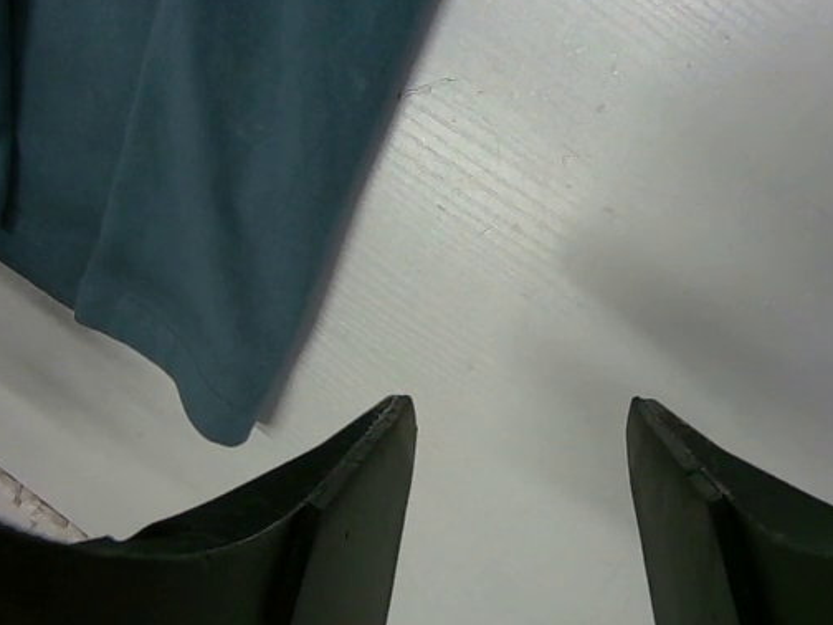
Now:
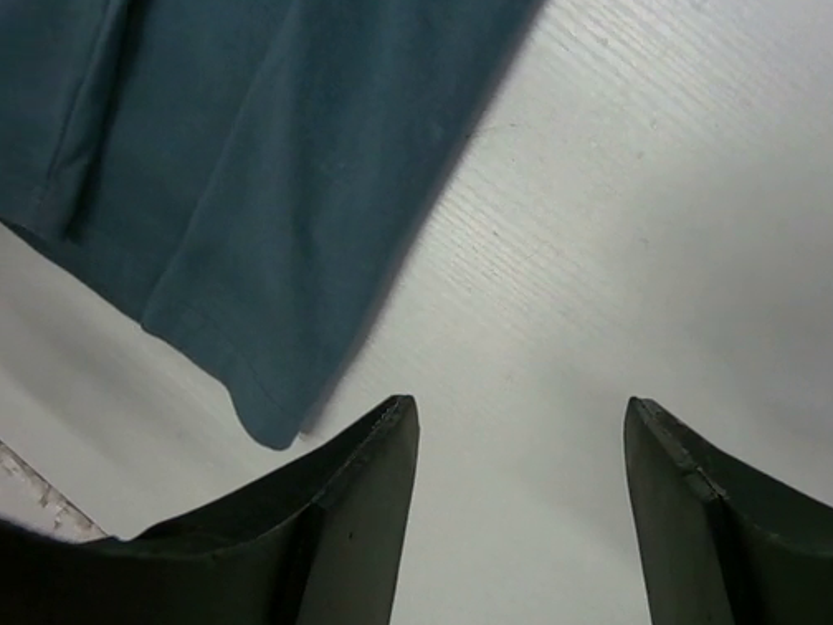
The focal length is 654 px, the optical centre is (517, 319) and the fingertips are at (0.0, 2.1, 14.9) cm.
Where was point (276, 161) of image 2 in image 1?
[187, 127]
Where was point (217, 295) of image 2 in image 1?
[148, 281]
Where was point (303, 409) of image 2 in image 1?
[253, 403]
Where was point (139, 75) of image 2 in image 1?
[32, 36]
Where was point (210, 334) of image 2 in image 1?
[148, 323]
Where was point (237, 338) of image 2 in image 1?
[175, 327]
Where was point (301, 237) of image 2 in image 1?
[225, 213]
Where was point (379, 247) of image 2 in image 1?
[312, 226]
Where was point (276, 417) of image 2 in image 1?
[225, 412]
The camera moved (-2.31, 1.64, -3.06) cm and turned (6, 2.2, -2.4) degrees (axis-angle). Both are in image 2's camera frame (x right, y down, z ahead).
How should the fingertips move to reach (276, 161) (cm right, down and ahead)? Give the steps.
Same point in image 1: (187, 127)
Lens distortion: small
Corrected for the turn = (187, 127) rotated by (-6, -2.2, 2.4) degrees = (171, 182)
Disparity in x = 171 - 276 = -105 px
Pixels from centre = 171 - 517 = -346 px
Depth = (focal length * move right - pixels from centre * move ahead) / disparity = (654 * (-2.31) - (-346) * (-3.06)) / (-105) = (-1510.74 - 1058.76) / (-105) = -2569.5 / (-105) = 24.5 cm
Right of the camera = (x - centre x) * depth / focal length = (276 - 517) * 24.5 / 654 = -9.0 cm
Down from the camera = (y - centre y) * depth / focal length = (161 - 319) * 24.5 / 654 = -5.9 cm
From the fingertips = (right, down, depth) - fingertips = (-9.0, -5.9, 24.5) - (0.0, 2.1, 14.9) = (-9.0, -8.0, 9.6) cm
Is that point where the fingertips would close? no
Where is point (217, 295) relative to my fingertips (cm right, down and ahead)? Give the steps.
Same point in image 1: (148, 281)
Lens distortion: small
Corrected for the turn = (148, 281) rotated by (-6, -2.2, 2.4) degrees = (115, 333)
Disparity in x = 115 - 217 = -102 px
Pixels from centre = 115 - 517 = -402 px
Depth = (focal length * move right - pixels from centre * move ahead) / disparity = (654 * (-2.31) - (-402) * (-3.06)) / (-102) = (-1510.74 - 1230.12) / (-102) = -2740.86 / (-102) = 26.9 cm
Right of the camera: about -12.5 cm
Down from the camera: about -1.0 cm
From the fingertips = (right, down, depth) - fingertips = (-12.5, -1.0, 26.9) - (0.0, 2.1, 14.9) = (-12.5, -3.1, 12.0) cm
Is that point where the fingertips would close? no
